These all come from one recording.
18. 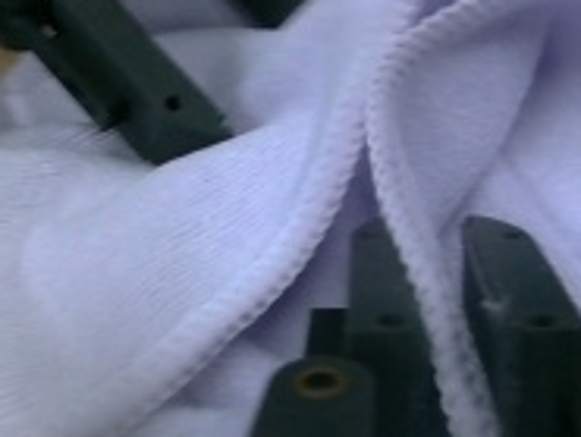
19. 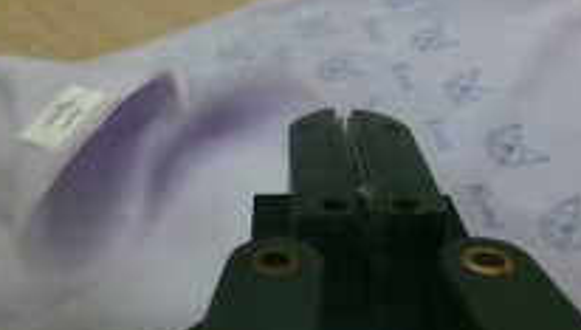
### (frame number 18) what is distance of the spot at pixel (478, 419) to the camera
7.8 cm

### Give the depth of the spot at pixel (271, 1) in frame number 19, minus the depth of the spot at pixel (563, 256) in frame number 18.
33.5 cm

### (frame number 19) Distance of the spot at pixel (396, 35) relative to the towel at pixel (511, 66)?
7.8 cm

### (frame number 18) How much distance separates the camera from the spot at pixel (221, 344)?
9.3 cm

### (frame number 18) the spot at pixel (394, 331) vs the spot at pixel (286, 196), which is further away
the spot at pixel (286, 196)

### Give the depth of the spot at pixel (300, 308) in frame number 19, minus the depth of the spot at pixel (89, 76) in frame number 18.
-6.2 cm

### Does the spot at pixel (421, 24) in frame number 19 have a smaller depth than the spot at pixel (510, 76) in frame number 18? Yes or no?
no

